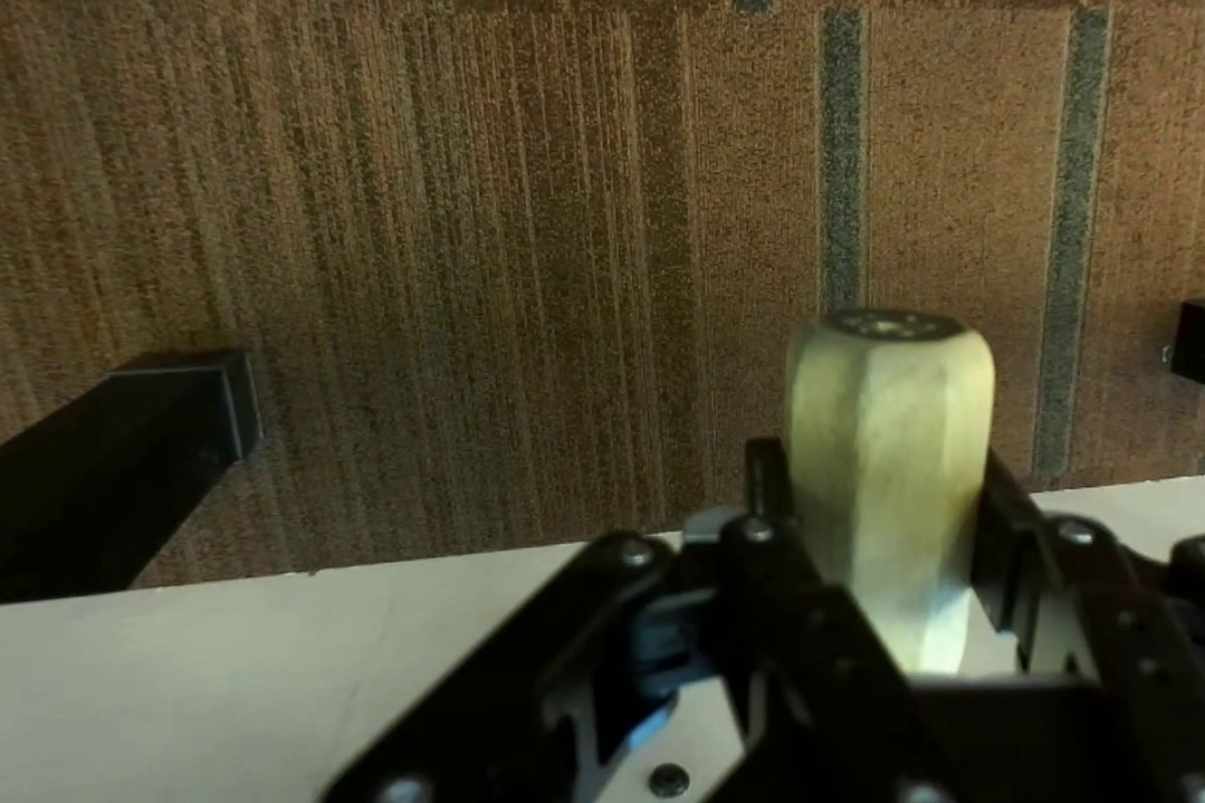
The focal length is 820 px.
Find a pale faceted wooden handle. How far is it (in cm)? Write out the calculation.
Pixel: (891, 481)
Edges: (790, 482), (980, 497)
Size in pixels = sqrt((980 - 790)^2 + (497 - 482)^2) = 191 px
Actual size ≈ 3.4 cm
Distance from the camera = focal length * actual size / size in pixels = 820 * 3.4 / 191 = 14.6 cm
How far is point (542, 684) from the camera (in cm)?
9.3
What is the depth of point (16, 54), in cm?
75.3
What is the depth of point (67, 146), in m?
0.78
